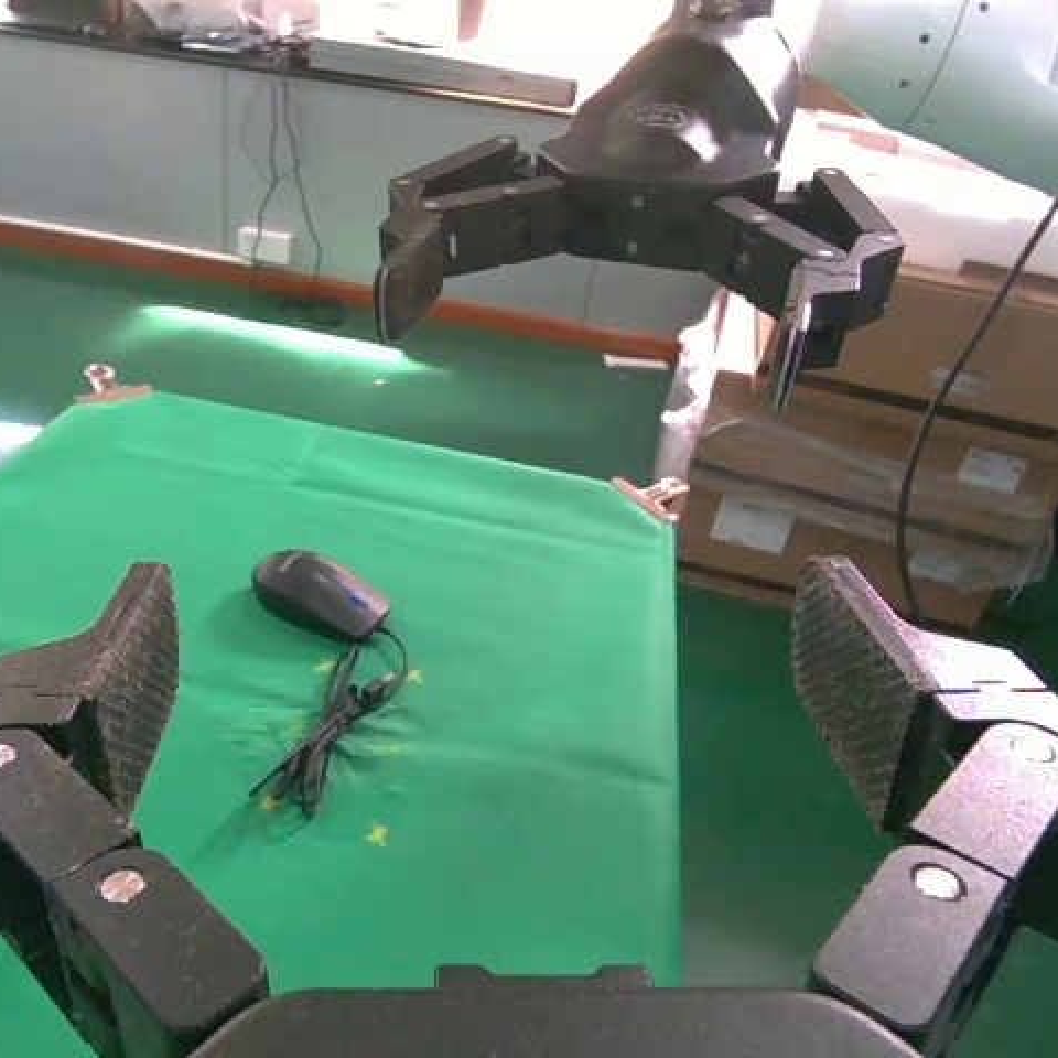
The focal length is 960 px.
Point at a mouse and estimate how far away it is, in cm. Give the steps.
Pixel: (320, 591)
Endpoints: (259, 565), (381, 626)
Size in pixels = √((381 − 259)² + (626 − 565)²) = 136 px
Physical size ≈ 10.3 cm
Depth = focal length × physical size ÷ size in pixels = 960 × 10.3 ÷ 136 = 72.7 cm
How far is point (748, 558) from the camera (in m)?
2.01
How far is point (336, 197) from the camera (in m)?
3.02
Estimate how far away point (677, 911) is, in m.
0.54
